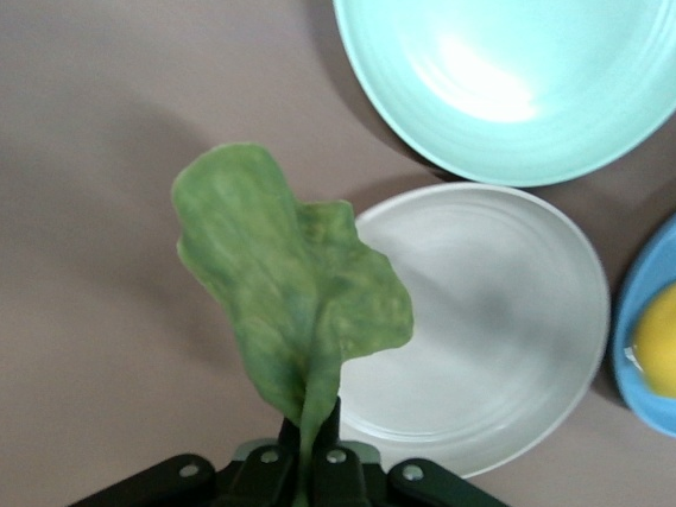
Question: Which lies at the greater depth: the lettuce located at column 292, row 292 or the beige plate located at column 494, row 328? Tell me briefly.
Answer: the beige plate

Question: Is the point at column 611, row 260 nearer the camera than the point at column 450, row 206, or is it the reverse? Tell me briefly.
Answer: The point at column 450, row 206 is nearer.

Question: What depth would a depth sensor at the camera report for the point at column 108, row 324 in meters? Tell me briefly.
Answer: Around 0.256 meters.

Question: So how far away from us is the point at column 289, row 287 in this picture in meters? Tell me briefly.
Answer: Somewhere near 0.127 meters.

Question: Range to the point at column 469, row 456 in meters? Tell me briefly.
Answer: Depth: 0.292 meters.

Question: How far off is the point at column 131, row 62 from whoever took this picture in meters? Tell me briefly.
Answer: Its depth is about 0.217 meters.

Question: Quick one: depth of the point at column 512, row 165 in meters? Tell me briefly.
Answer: That's 0.237 meters.

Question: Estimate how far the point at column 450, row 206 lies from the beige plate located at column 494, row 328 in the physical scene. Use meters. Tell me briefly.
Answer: Best guess: 0.087 meters.

